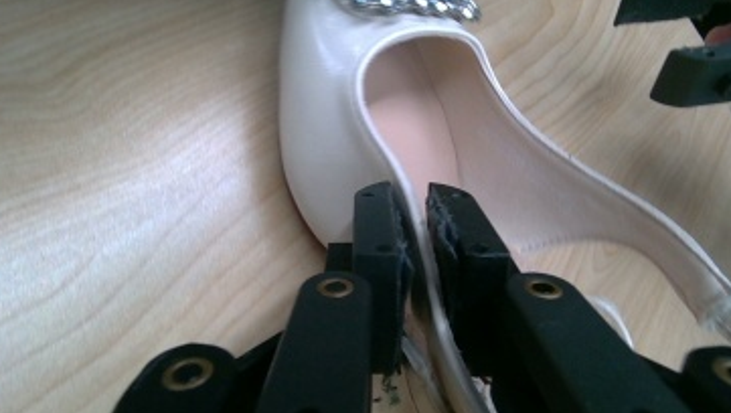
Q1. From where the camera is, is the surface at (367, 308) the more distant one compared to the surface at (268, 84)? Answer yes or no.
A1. no

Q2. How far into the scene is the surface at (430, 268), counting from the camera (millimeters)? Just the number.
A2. 93

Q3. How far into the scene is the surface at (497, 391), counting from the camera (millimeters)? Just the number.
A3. 79

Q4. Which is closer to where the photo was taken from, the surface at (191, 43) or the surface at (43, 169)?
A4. surface at (43, 169)

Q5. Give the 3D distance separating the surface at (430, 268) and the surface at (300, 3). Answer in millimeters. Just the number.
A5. 100

